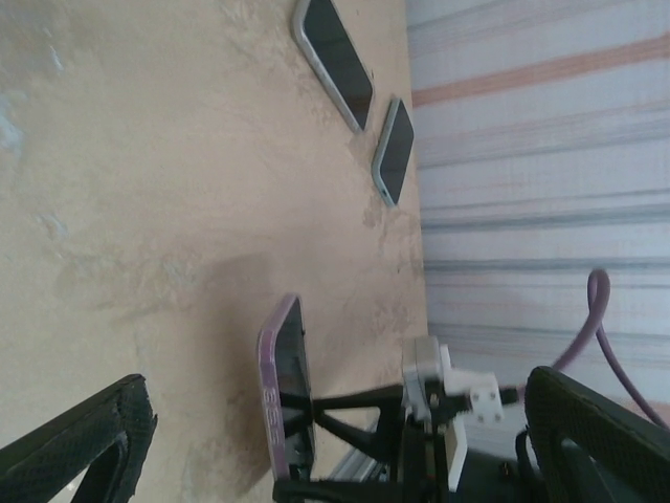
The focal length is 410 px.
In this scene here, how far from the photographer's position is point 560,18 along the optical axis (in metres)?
0.594

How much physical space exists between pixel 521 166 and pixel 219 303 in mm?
559

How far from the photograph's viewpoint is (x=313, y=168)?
1.256 ft

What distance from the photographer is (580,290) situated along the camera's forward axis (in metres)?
0.633

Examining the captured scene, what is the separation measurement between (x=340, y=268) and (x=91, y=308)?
26.1 centimetres

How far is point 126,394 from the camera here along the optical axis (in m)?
0.087

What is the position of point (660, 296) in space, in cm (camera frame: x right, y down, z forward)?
(47.7, 6.8, 58.4)

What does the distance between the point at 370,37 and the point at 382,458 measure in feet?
1.540

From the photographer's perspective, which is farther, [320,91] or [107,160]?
[320,91]

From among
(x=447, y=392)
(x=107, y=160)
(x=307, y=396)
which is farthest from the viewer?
(x=307, y=396)

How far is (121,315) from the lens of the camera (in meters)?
0.213

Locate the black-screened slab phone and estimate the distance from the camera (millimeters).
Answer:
(300, 390), 284 millimeters

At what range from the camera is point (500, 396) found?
0.222 m

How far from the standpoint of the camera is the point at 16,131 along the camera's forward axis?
0.569 feet

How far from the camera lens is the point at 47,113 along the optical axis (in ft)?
0.604

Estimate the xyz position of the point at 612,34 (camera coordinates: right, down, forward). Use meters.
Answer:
(0.397, -0.302, 0.568)

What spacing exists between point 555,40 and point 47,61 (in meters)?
0.662
